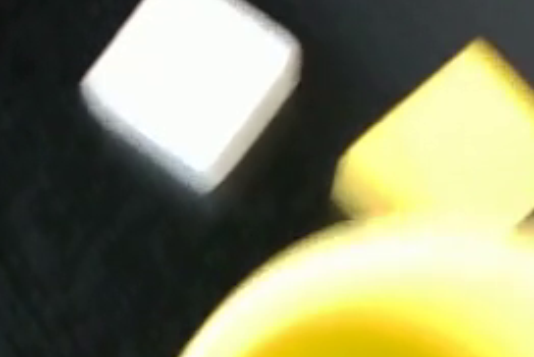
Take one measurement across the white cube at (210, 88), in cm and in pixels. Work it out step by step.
Actual span ≈ 4.3 cm
Opposite edges: (125, 25), (264, 129)
Span in pixels = √((264 − 125)² + (129 − 25)²) = 174 px
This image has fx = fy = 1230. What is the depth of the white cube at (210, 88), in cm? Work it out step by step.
Depth = focal length × actual span / span in pixels = 1230 × 4.3 / 174 = 30.4 cm
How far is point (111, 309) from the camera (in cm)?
30.3
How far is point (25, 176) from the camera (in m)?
0.310
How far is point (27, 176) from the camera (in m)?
0.310
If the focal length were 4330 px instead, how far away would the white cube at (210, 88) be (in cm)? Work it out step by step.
Depth = focal length × actual span / span in pixels = 4330 × 4.3 / 174 = 107.0 cm
